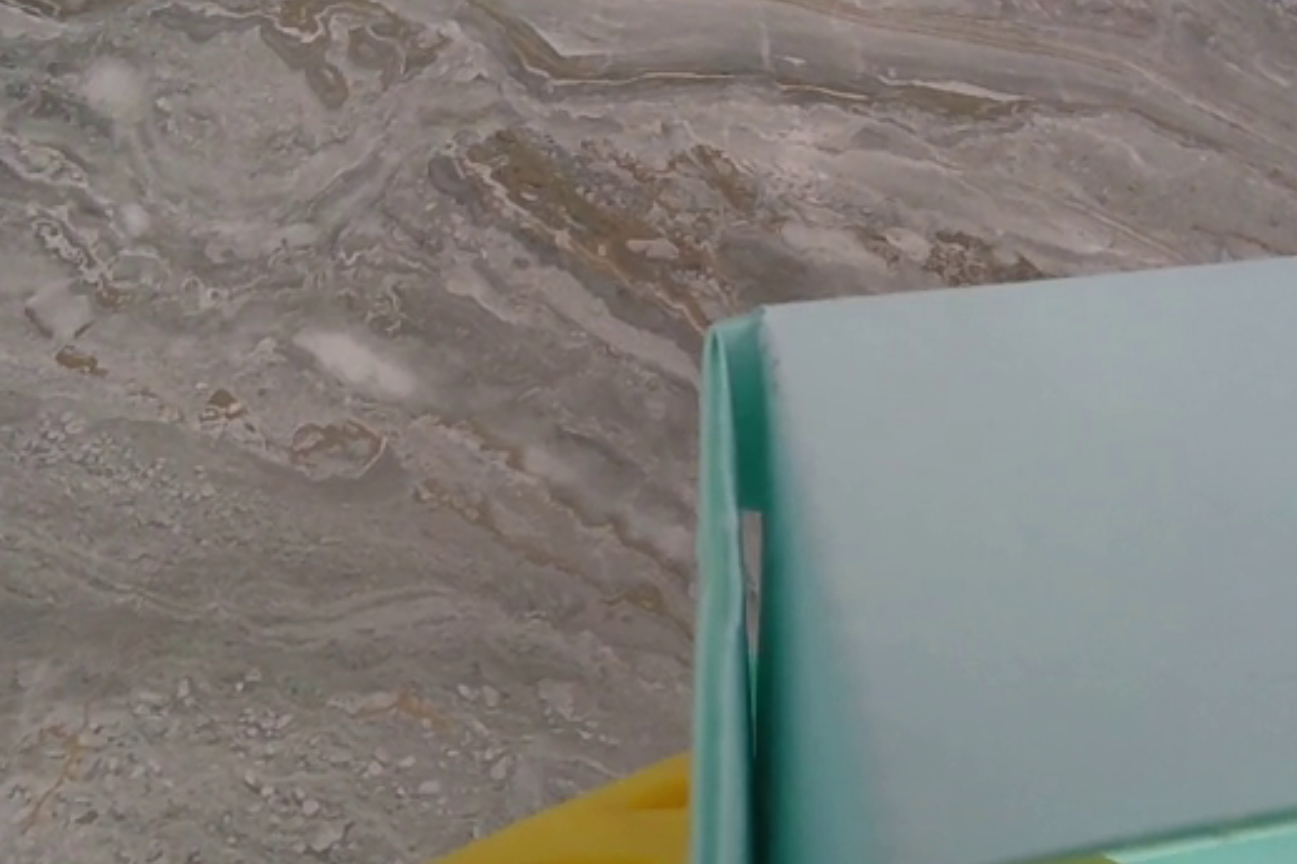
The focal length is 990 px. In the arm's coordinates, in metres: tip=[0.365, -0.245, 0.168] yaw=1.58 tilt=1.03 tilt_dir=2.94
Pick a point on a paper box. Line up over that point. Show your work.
Paper box: pixel (1120, 592)
Where the gripper would land: (772, 809)
Gap right in the image ≈ 0.014 m
Gap up in the image ≈ 0.010 m
Image right, in the arm's axes = (cos(yaw), sin(yaw)) = (cos(1.58), sin(1.58)) = (-0.009, 1.000)
Image up, in the arm's axes = (-sin(yaw), cos(yaw)) = (-1.000, -0.009)
Move = gap right × image right + gap up × image up = 0.014 × (-0.009, 1.000) + 0.010 × (-1.000, -0.009) = (-0.010, 0.014) m
Target = tip + move = (0.365, -0.245) + (-0.010, 0.014) = (0.355, -0.231) m
Distance to move = √((-0.010)² + 0.014²) = 0.017 m
Lined up before moving (within 0.02 m)? 0.017 < 0.02, so yes
